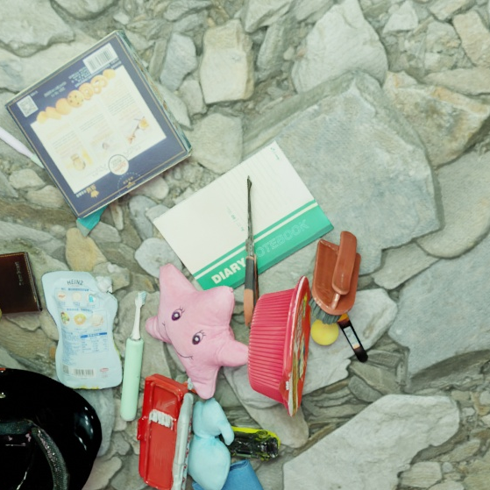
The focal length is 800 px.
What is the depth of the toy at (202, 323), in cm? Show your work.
Opposite edges: (160, 267), (241, 366)
Actual size across the view ~ 18.3 cm
Size in the image = sqrt((241 - 160)**2 + (366 - 267)**2) = 128 px
Distance from the camera = focal length * actual size / size in the image = 800 * 18.3 / 128 = 114.4 cm
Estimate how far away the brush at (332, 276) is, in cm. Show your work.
Opposite edges: (342, 231), (330, 322)
Actual size across the view ~ 12.2 cm
Size in the image = sqrt((342 - 330)**2 + (322 - 231)**2) = 92 px
Distance from the camera = focal length * actual size / size in the image = 800 * 12.2 / 92 = 106.1 cm
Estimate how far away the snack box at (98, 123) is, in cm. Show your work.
Opposite edges: (61, 66), (139, 187)
Actual size across the view ~ 19.0 cm
Size in the image = sqrt((139 - 61)**2 + (187 - 66)**2) = 144 px
Distance from the camera = focal length * actual size / size in the image = 800 * 19.0 / 144 = 105.6 cm
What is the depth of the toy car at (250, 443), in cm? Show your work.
Opposite edges: (227, 445), (279, 448)
Actual size across the view ~ 8.4 cm
Size in the image = sqrt((279 - 227)**2 + (448 - 445)**2) = 52 px
Distance from the camera = focal length * actual size / size in the image = 800 * 8.4 / 52 = 129.2 cm
